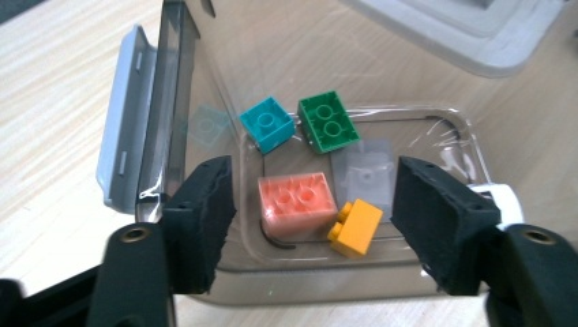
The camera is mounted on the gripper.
If the green brick @ x=327, y=121 is going to bump into the hinged latch @ x=127, y=115 by moving sideways, it has to move which way in the picture, right or left? left
Which direction of camera yaw, left or right, would take the hinged latch @ x=127, y=115 farther from the middle of the image? right
In a re-render with exponential distance fog, which would show weaker contrast, the salmon brick @ x=297, y=200 or the hinged latch @ x=127, y=115? the salmon brick
Suppose the hinged latch @ x=127, y=115 were placed in the salmon brick @ x=297, y=200's spot. Would it appear smaller in the camera image than it does now? yes
